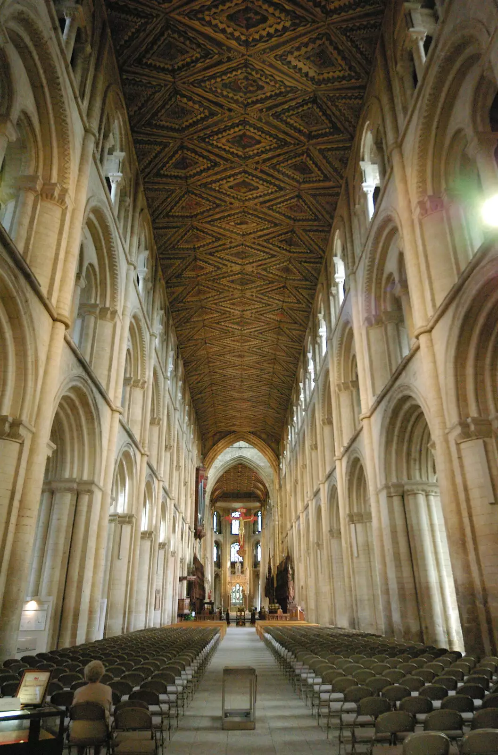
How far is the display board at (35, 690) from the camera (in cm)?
381.2
